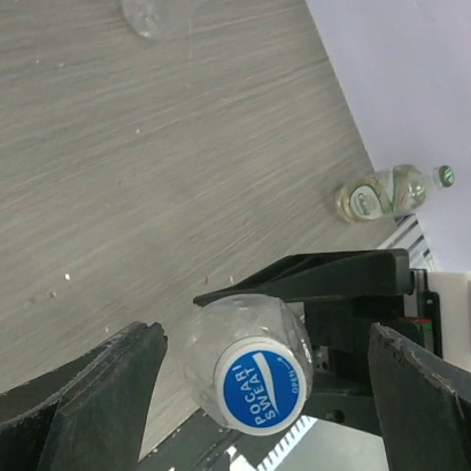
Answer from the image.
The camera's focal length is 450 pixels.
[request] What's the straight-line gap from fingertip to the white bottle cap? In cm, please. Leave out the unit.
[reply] 1.4
